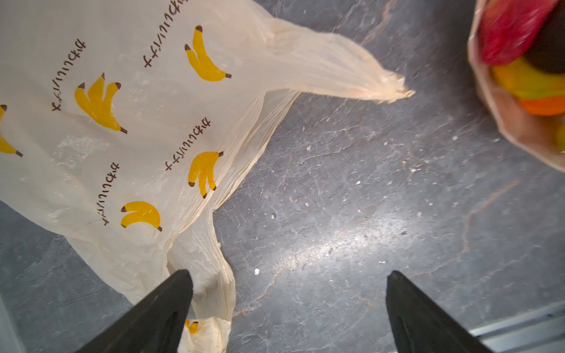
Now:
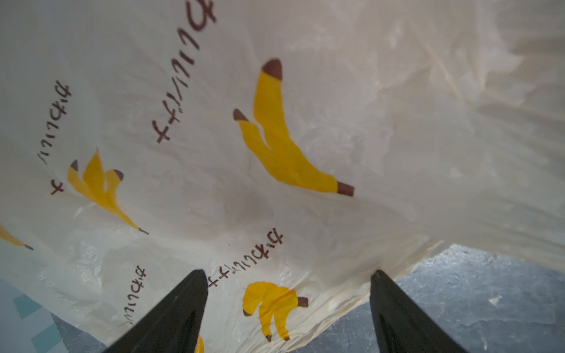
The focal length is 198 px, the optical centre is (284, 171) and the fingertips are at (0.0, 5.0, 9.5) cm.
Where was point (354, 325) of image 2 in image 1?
[253, 180]
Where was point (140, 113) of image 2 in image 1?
[136, 51]
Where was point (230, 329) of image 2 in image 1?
[179, 201]
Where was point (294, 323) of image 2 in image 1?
[217, 172]
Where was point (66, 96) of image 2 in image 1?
[82, 48]
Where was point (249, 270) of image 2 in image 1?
[192, 146]
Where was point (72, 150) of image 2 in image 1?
[81, 77]
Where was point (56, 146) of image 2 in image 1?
[68, 75]
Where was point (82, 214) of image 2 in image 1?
[74, 124]
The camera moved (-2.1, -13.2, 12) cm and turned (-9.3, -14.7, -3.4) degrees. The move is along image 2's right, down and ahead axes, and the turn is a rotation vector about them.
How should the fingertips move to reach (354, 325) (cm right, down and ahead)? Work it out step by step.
In image 1: (253, 180)
Lens distortion: small
Corrected for the turn = (253, 180) rotated by (9.3, 14.7, 3.4) degrees = (305, 147)
Disparity in y = 147 - 325 = -178 px
Pixels from centre = 147 - 171 = -24 px
Depth = (focal length × move down - pixels from centre × move ahead) / disparity = (198 × (-13.2) - (-24) × 12) / (-178) = (-2613.6 - (-288)) / (-178) = -2325.6 / (-178) = 13.1 cm
Right of the camera ≈ 4.6 cm
Down from the camera ≈ 9.6 cm
From the fingertips = (right, down, depth) - fingertips = (4.6, 9.6, 13.1) - (0.0, 5.0, 9.5) = (4.6, 4.6, 3.6) cm
Between the fingers? no
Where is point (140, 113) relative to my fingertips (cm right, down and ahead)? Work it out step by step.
In image 1: (136, 51)
Lens distortion: small, but non-square pixels can throw off triangulation
Depth by eye ≈ 10.8 cm
Right of the camera ≈ -7.9 cm
Down from the camera ≈ -3.0 cm
From the fingertips = (right, down, depth) - fingertips = (-7.9, -3.0, 10.8) - (0.0, 5.0, 9.5) = (-7.9, -8.0, 1.3) cm
Between the fingers? no
